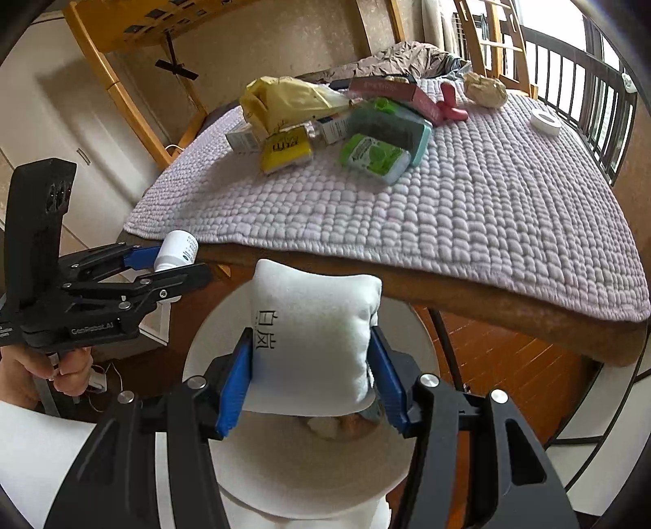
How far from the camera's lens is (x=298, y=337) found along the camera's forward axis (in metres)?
0.094

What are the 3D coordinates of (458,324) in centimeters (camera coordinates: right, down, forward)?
(59.7, 20.9, 89.6)

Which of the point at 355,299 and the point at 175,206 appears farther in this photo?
the point at 175,206

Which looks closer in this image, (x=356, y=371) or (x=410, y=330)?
(x=356, y=371)

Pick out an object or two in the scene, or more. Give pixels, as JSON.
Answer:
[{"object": "tape roll", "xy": [545, 120]}, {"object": "bin", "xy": [285, 468]}]

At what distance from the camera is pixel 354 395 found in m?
0.083

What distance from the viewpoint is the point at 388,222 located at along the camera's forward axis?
174mm

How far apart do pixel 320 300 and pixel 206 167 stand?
0.329 metres

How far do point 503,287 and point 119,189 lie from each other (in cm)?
182.7

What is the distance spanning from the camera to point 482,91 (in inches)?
8.28

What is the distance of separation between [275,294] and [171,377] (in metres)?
1.430

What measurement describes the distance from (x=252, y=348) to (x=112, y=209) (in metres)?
1.641

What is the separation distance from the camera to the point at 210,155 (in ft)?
1.150

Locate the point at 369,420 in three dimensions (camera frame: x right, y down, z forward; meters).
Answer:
(0.098, 0.259, 0.383)

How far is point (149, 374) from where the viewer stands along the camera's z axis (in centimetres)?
120.3

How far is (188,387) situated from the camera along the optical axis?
2.75 inches

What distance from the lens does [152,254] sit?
0.183 metres
